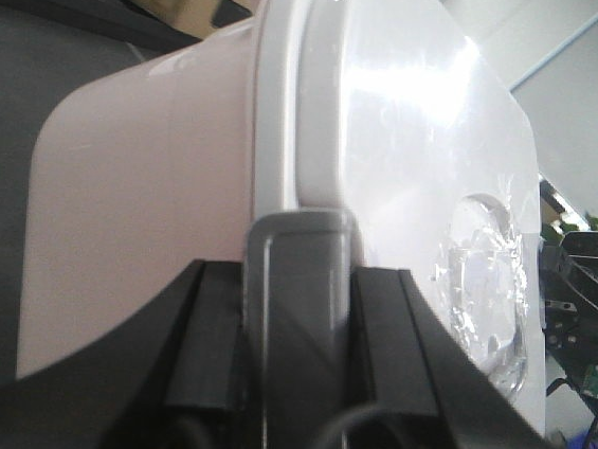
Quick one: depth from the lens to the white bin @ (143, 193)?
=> 5.8 inches
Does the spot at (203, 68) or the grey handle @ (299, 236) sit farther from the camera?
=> the spot at (203, 68)
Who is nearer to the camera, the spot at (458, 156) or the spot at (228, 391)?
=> the spot at (228, 391)
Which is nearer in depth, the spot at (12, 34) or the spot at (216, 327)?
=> the spot at (216, 327)
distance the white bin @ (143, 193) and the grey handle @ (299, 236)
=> 2.5 inches
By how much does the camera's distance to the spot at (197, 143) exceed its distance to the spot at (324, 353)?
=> 1.6 inches
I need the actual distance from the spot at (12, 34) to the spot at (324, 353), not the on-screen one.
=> 33.2 inches
